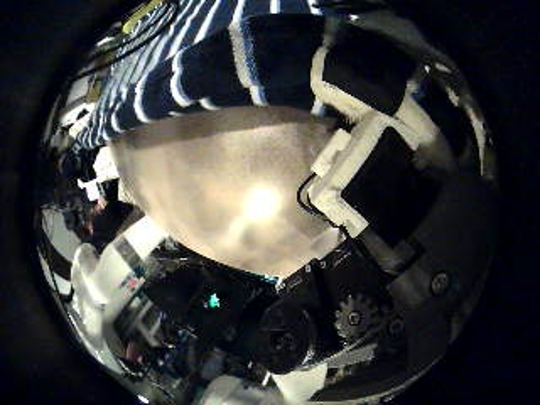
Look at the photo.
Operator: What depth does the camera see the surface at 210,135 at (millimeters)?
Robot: 93
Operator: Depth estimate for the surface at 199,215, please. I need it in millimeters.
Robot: 141
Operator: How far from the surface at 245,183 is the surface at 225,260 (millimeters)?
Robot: 132
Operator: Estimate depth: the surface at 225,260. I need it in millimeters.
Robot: 172
